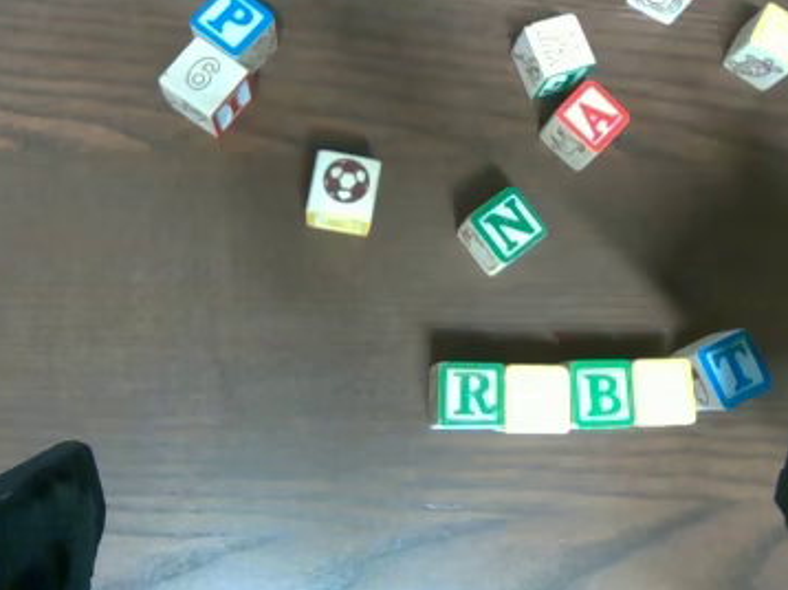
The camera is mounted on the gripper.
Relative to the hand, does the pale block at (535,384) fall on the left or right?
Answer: Right.
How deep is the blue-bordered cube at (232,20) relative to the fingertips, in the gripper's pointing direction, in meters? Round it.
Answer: Approx. 0.28m.
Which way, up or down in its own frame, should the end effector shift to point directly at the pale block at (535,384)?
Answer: Down.
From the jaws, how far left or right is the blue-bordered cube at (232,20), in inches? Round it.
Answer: 4in left.
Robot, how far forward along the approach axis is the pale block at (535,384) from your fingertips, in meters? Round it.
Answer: Approx. 0.19m.
